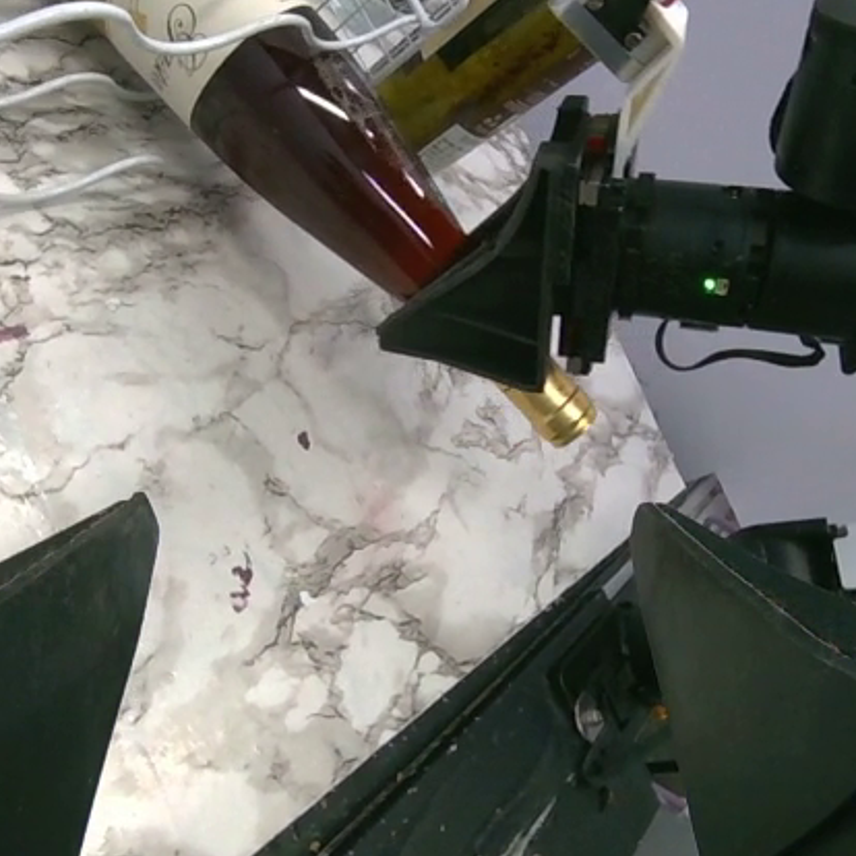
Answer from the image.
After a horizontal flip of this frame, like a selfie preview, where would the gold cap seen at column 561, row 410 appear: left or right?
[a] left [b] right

[a] left

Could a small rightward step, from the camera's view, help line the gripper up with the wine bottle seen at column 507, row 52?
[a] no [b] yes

[b] yes

